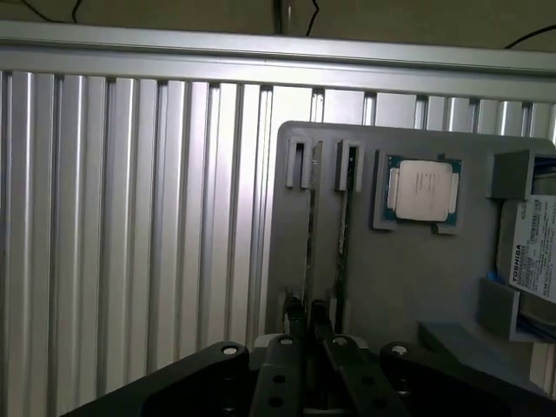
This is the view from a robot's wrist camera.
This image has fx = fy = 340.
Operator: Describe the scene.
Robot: A black gripper reaches over a gray tray resting on a ribbed silver metal surface. The tray holds a processor chip, thin upright boards in slots, and a Toshiba-labeled drive at the right edge.
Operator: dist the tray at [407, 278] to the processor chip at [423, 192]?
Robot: The actual distance between the tray at [407, 278] and the processor chip at [423, 192] is close to 6.6 cm.
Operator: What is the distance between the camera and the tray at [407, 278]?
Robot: The camera sees the tray at [407, 278] at a depth of 25.5 cm.
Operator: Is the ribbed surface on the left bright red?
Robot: No, the ribbed surface is silver.
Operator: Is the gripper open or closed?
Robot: Nearly closed
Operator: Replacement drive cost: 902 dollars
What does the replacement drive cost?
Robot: 902 dollars
